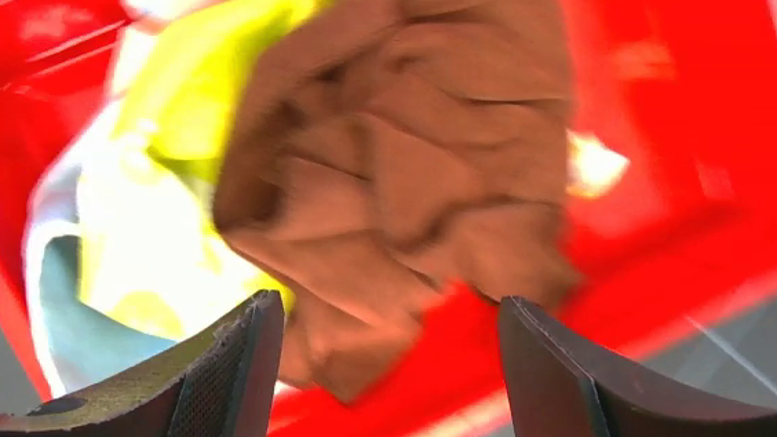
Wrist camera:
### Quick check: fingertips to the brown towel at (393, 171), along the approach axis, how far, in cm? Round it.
12 cm

